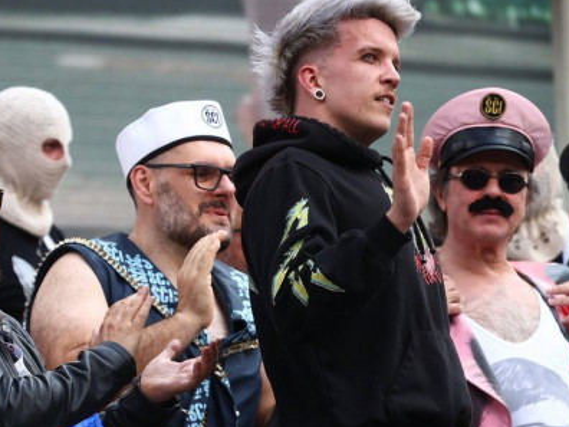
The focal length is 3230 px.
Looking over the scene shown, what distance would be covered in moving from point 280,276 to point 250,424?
7.30 feet

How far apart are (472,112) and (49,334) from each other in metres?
1.24

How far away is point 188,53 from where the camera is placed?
15.3m

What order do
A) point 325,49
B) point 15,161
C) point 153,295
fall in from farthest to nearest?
point 15,161 > point 153,295 > point 325,49

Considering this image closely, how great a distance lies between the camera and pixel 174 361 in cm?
768

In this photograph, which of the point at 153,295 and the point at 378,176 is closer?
the point at 378,176

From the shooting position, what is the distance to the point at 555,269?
886 centimetres

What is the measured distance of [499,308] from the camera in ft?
27.0

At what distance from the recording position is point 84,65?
14956 millimetres

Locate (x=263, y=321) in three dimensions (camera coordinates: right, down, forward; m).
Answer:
(-0.04, 0.23, 6.76)

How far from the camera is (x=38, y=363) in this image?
25.1ft

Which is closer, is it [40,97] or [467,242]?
[467,242]

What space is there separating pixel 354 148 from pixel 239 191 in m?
0.36

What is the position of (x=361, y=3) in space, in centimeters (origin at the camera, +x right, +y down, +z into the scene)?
(17, -47, 724)

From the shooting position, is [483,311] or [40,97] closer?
[483,311]

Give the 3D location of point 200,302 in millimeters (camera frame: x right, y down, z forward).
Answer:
(-201, 213, 7742)

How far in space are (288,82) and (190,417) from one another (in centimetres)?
120

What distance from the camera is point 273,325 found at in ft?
21.8

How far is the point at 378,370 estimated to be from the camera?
21.0 ft

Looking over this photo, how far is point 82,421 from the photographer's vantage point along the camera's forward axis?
24.2 feet

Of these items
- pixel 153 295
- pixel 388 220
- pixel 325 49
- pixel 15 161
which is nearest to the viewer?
pixel 388 220

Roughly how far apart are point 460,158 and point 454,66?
772cm

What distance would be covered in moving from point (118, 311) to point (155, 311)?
0.91 meters
